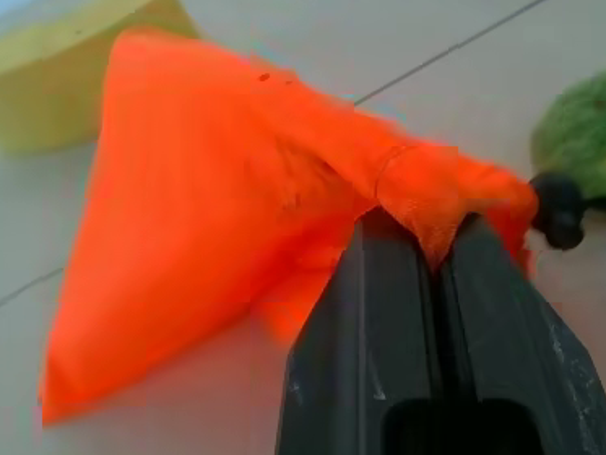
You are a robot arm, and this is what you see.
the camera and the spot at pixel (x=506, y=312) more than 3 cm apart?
Yes.
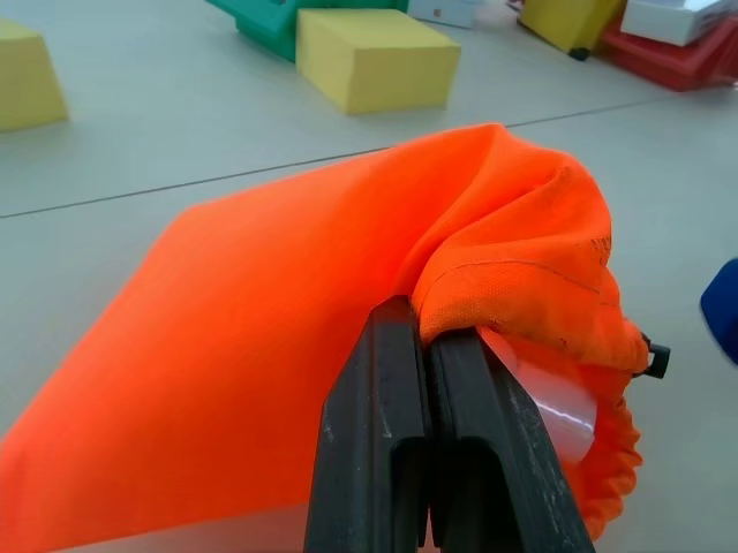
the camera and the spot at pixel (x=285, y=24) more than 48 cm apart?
No.
